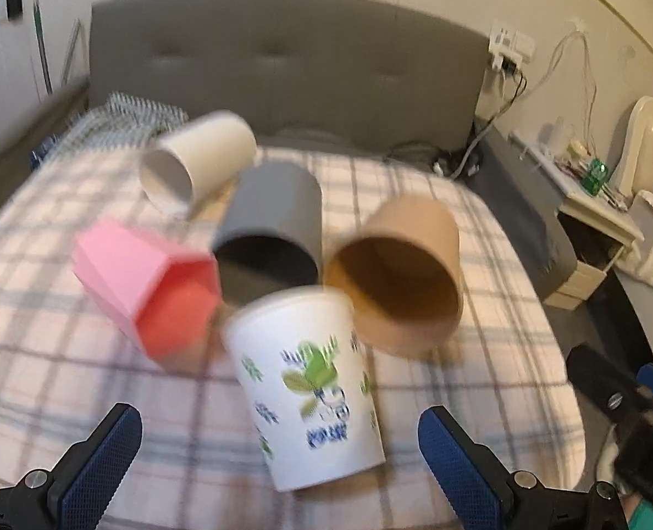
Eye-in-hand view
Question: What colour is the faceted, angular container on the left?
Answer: The faceted container is pink.

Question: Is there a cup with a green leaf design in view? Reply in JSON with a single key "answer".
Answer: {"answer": "yes"}

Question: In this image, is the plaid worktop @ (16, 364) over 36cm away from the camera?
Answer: no

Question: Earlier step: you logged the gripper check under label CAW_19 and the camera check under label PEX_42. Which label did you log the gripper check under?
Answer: The gripper check was logged under label CAW_19.

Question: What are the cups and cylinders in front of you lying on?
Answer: They are lying on a plaid cloth surface.

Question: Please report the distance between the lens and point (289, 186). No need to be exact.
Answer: 22cm

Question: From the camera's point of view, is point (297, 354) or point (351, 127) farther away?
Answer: point (351, 127)

